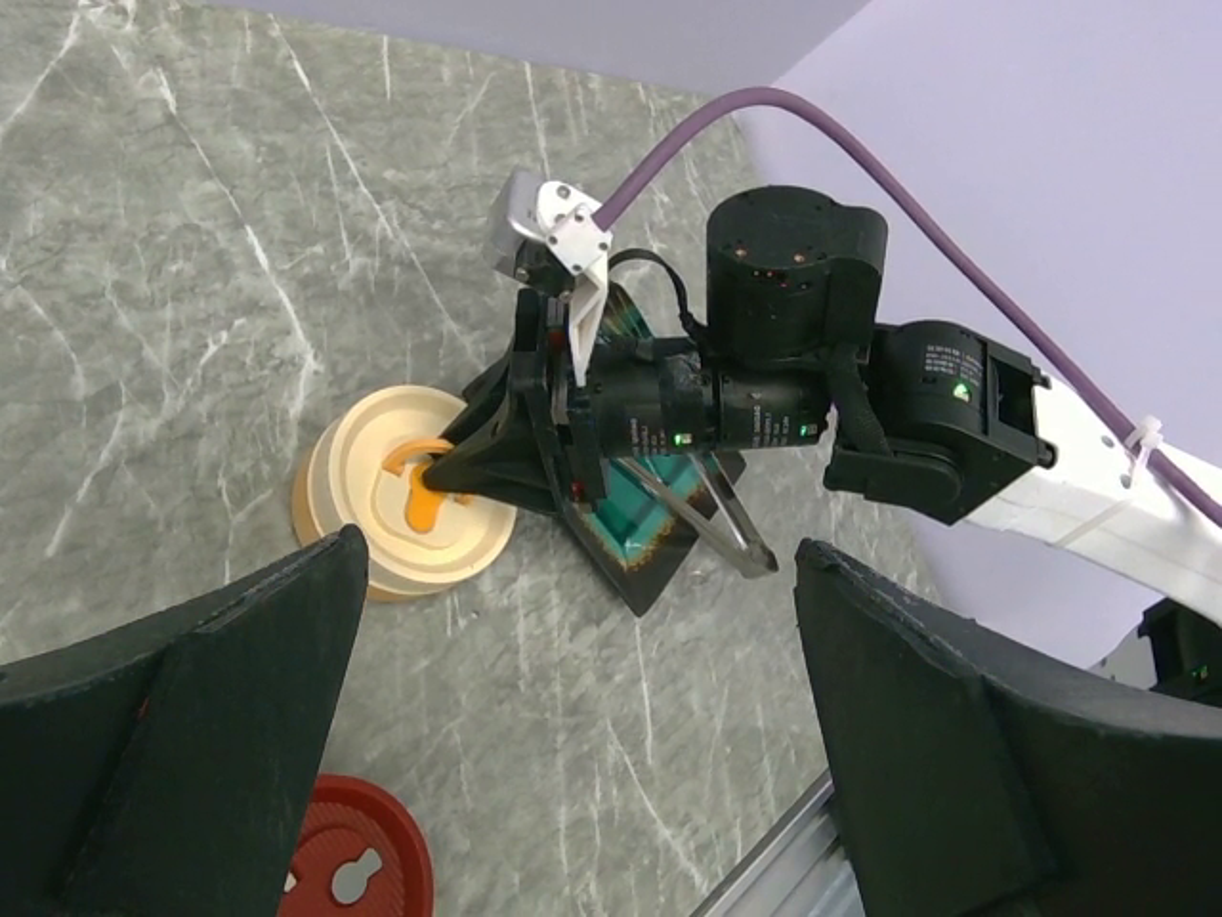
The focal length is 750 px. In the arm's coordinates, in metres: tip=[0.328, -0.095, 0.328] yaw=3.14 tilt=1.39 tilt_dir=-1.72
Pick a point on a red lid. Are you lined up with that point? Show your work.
Red lid: at (363, 864)
Spot straight below the gripper: (210, 712)
Error right in the picture ≈ 0.067 m
Error up in the picture ≈ -0.067 m
Picture right, in the arm's axes = (cos(yaw), sin(yaw)) = (cos(3.14), sin(3.14)) = (-1.000, 0.002)
Picture up, in the arm's axes = (-sin(yaw), cos(yaw)) = (-0.002, -1.000)
Move = error right × picture right + error up × picture up = 0.067 × (-1.000, 0.002) + (-0.067) × (-0.002, -1.000) = (-0.067, 0.067) m
Target = tip + move = (0.328, -0.095) + (-0.067, 0.067) = (0.261, -0.028) m
Length of the move = √((-0.067)² + 0.067²) = 0.095 m
Lined up (within 0.02 m)? 0.095 ≥ 0.02, so no
